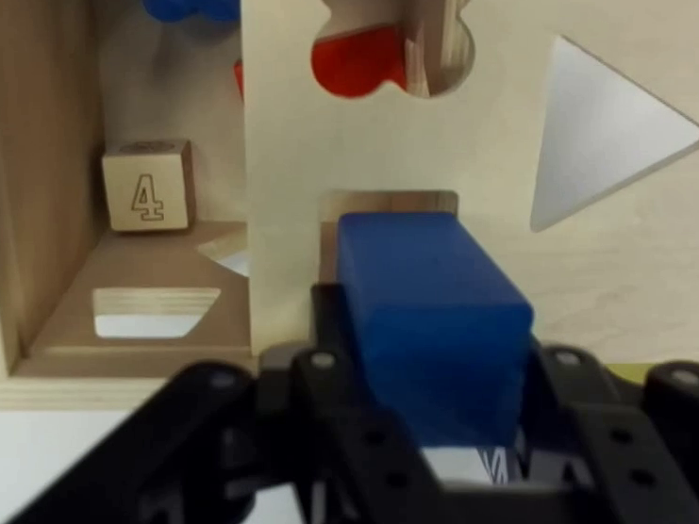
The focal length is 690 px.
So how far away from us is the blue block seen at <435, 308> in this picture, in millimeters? 127 millimeters
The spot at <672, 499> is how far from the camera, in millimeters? 89 millimeters
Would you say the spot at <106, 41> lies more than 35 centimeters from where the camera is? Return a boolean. False
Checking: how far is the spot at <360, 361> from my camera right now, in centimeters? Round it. 13 centimeters
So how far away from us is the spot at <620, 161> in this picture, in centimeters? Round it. 32 centimeters
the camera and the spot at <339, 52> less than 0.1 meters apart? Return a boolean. False
